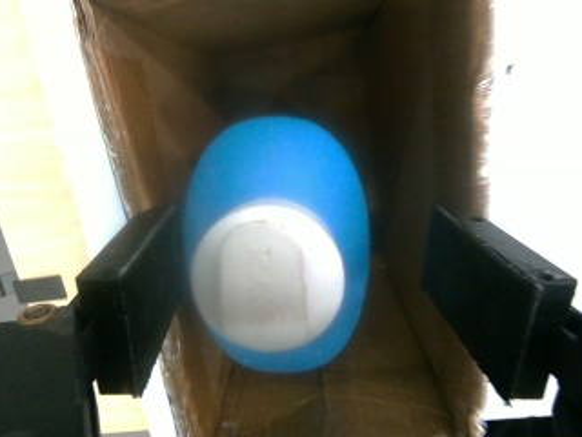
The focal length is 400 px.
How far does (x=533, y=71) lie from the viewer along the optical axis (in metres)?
0.25

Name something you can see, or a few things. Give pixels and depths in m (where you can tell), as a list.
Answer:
- blue bottle (275, 173)
- white cap (266, 274)
- box (426, 119): 0.140 m

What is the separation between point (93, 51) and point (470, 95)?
0.10 meters

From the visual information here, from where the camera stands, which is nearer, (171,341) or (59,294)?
(171,341)

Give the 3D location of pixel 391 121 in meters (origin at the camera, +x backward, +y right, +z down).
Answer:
(-0.191, 0.048, -0.046)

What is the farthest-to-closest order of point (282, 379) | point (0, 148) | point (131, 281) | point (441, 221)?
point (0, 148)
point (282, 379)
point (441, 221)
point (131, 281)

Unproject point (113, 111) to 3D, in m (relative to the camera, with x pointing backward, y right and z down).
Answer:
(-0.107, -0.050, -0.030)

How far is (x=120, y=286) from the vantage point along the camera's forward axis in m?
0.07

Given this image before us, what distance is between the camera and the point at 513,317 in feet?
0.24

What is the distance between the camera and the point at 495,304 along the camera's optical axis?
0.257 feet

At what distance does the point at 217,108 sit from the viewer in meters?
0.23

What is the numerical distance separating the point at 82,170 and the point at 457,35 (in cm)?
26.9

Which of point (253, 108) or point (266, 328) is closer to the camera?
point (266, 328)

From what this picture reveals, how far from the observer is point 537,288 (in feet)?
0.23

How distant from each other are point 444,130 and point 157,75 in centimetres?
10.0

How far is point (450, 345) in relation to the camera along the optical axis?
13.9 cm

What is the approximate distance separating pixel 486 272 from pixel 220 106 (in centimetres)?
19.2

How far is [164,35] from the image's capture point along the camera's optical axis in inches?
5.92
